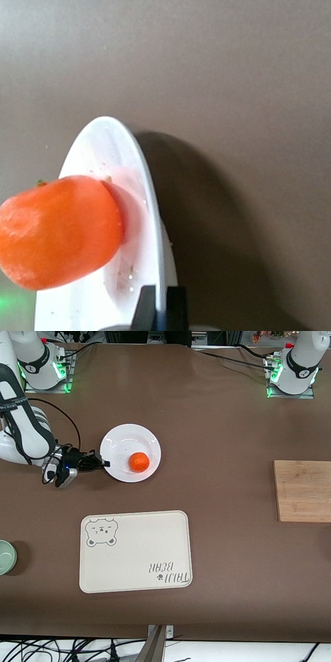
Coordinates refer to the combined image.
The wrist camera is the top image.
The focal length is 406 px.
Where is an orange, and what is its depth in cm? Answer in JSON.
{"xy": [58, 231], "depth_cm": 20.6}
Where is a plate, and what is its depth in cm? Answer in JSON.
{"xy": [92, 173], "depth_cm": 24.5}
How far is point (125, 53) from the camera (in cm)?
25.7
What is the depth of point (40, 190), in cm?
22.1
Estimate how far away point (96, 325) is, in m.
0.264
